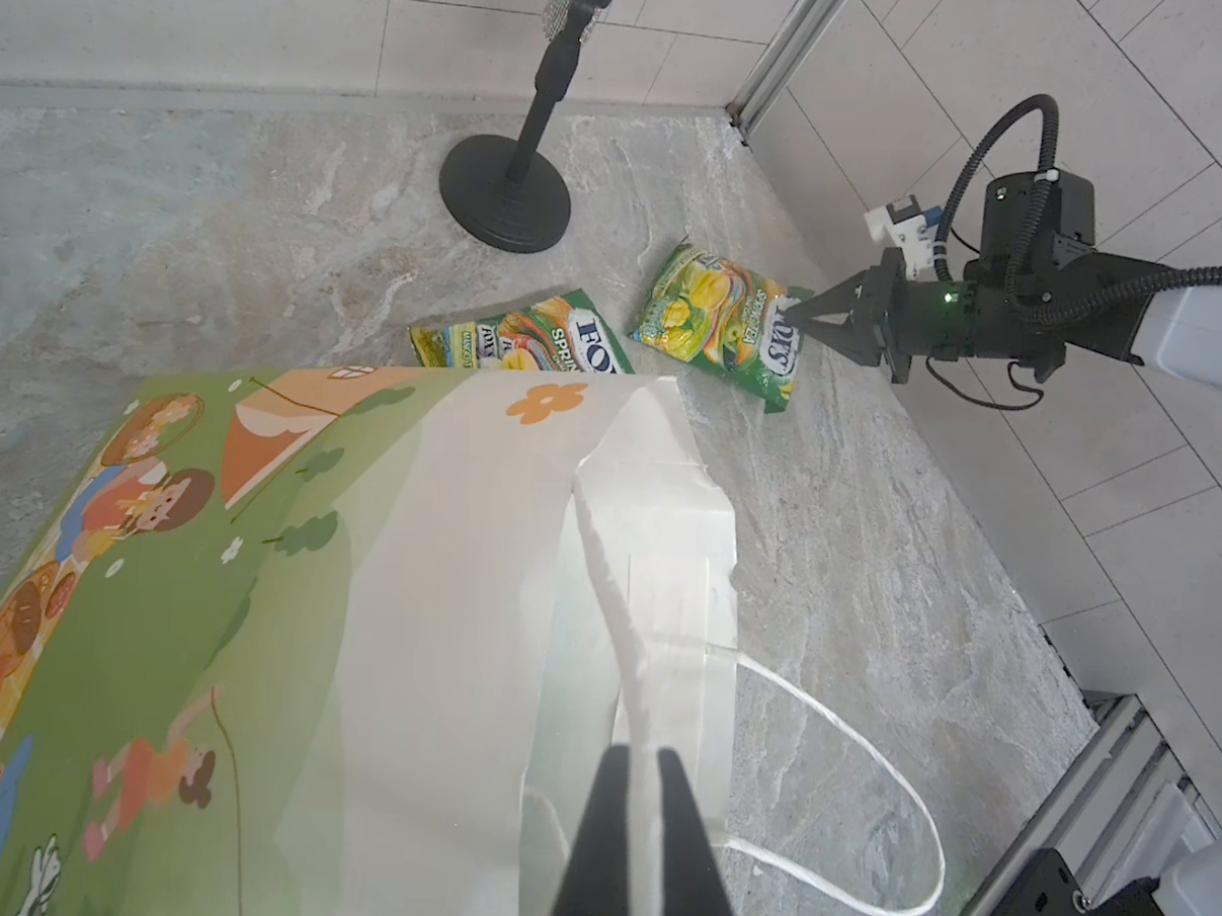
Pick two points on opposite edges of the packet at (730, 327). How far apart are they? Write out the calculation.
Real size ≈ 14.5 cm
Edges: (649, 293), (798, 356)
Size in the image = sqrt((798 - 649)^2 + (356 - 293)^2) = 162 px
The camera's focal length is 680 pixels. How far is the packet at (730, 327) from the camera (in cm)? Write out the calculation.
Distance from the camera = focal length * real size / size in the image = 680 * 14.5 / 162 = 60.9 cm
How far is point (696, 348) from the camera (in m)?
0.57
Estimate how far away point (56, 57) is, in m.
0.45
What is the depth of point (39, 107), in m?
0.43
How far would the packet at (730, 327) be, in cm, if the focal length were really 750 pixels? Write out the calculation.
Distance from the camera = focal length * real size / size in the image = 750 * 14.5 / 162 = 67.1 cm
